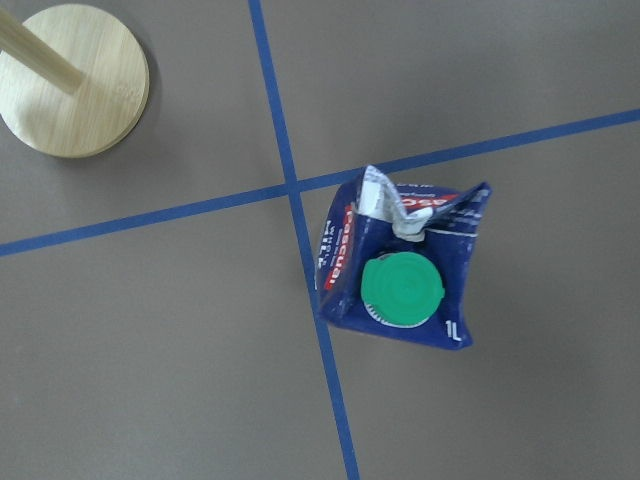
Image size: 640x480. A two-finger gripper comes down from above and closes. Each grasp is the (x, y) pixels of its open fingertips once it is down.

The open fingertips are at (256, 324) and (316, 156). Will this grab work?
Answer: No

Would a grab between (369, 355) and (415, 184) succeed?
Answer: Yes

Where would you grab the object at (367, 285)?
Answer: [[317, 253], [478, 270]]

